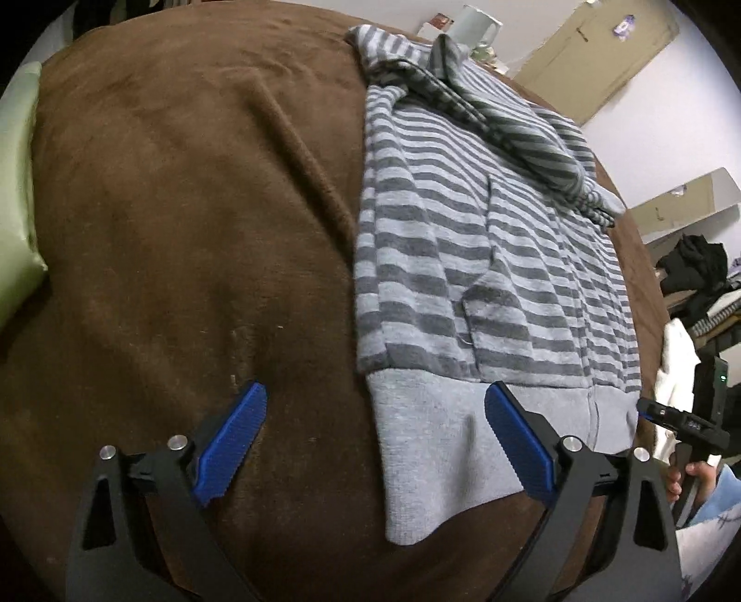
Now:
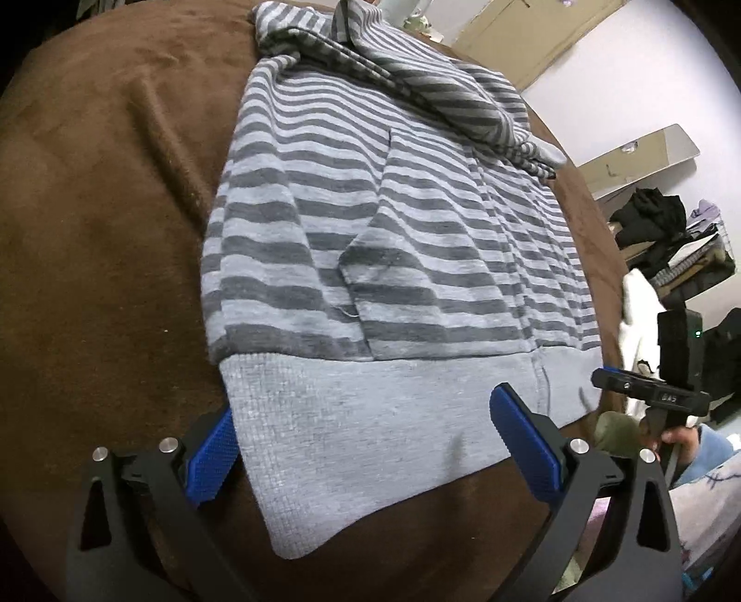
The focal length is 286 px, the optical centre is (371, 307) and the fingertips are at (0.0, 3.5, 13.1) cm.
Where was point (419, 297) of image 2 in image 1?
[519, 333]
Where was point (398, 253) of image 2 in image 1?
[508, 295]
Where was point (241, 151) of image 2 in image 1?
[385, 182]
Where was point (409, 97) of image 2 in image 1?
[499, 142]
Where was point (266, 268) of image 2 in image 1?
[414, 296]
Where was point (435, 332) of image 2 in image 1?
[527, 363]
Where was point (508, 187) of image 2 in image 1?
[578, 237]
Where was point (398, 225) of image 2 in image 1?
[506, 270]
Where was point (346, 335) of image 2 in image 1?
[464, 359]
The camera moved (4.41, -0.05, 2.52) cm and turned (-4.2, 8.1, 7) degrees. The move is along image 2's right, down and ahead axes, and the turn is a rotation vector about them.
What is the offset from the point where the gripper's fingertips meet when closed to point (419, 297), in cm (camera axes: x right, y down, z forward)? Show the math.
In image 1: (519, 333)
Lens distortion: too large to triangulate
Estimated depth ≈ 14.7 cm
Right of the camera = (x - centre x) * depth / focal length = (419 - 371) * 14.7 / 286 = 2.5 cm
Down from the camera = (y - centre y) * depth / focal length = (297 - 307) * 14.7 / 286 = -0.5 cm
From the fingertips = (right, down, depth) - fingertips = (2.5, -0.5, 14.7) - (0.0, 3.5, 13.1) = (2.5, -4.0, 1.6) cm
Would the fingertips close on that exact spot? no
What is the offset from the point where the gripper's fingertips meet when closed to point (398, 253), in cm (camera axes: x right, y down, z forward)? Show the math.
In image 1: (508, 295)
Lens distortion: too large to triangulate
Estimated depth ≈ 14.2 cm
Right of the camera = (x - centre x) * depth / focal length = (398 - 371) * 14.2 / 286 = 1.3 cm
Down from the camera = (y - centre y) * depth / focal length = (253 - 307) * 14.2 / 286 = -2.7 cm
From the fingertips = (right, down, depth) - fingertips = (1.3, -2.7, 14.2) - (0.0, 3.5, 13.1) = (1.3, -6.2, 1.1) cm
Would the fingertips close on that exact spot? no
